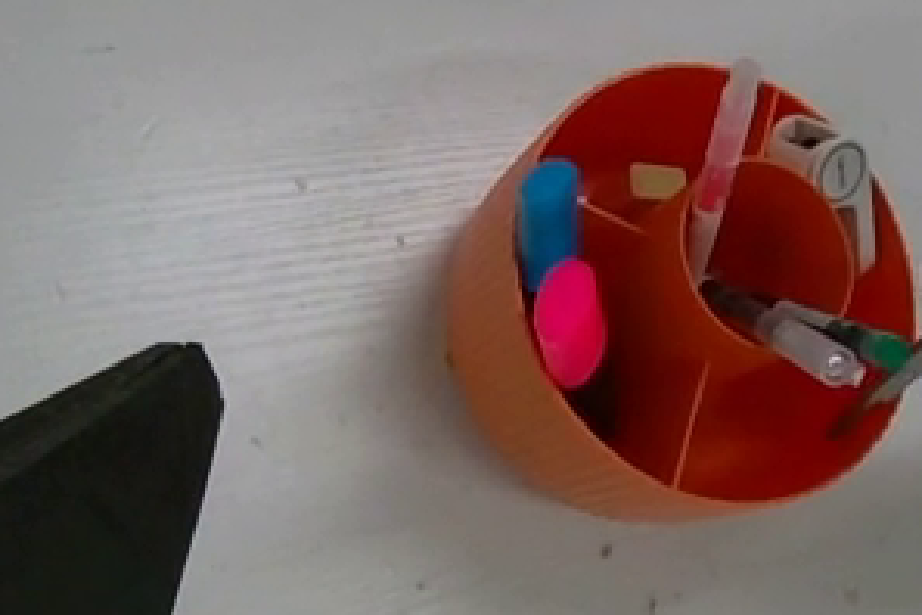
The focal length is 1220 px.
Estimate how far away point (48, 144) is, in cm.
40.4
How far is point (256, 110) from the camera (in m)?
0.439
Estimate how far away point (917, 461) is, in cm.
51.8
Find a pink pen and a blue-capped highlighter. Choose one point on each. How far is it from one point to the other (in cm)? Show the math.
Pink pen: at (743, 85), depth: about 33.6 cm
Blue-capped highlighter: at (547, 200), depth: about 35.0 cm
Offset in the image plane: about 6.3 cm
Depth offset = 35.0 - 33.6 = 1.4 cm
Total distance = sqrt(offset in the image plane^2 + depth offset^2) = sqrt(6.3^2 + 1.4^2) = 6.5 cm
